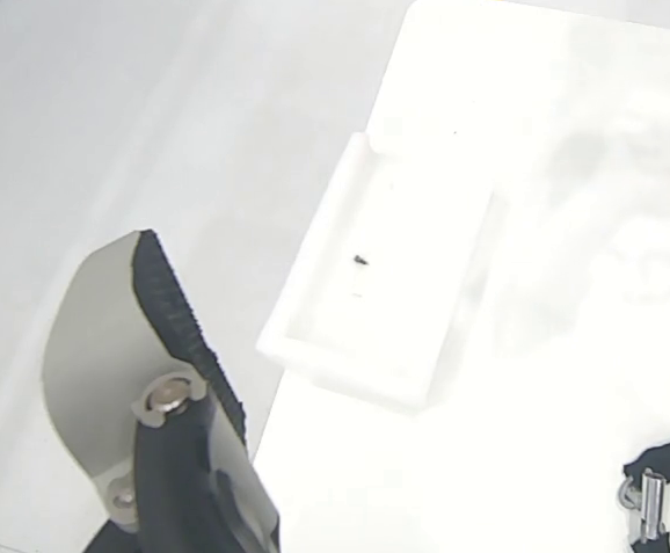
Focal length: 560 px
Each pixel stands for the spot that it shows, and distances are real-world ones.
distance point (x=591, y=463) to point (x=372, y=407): 0.21m
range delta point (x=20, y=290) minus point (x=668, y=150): 0.86m
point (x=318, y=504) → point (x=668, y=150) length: 0.53m
